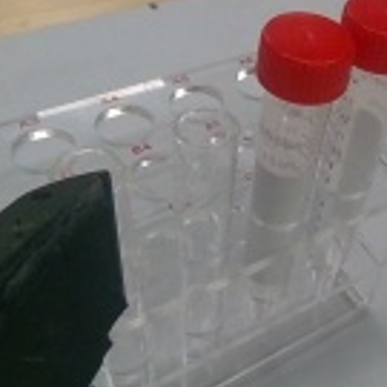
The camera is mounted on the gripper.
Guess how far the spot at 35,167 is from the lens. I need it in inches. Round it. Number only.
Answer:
7
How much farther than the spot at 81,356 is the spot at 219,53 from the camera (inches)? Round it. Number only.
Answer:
10
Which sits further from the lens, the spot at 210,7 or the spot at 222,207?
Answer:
spot at 210,7
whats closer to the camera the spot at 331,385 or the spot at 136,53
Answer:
spot at 331,385
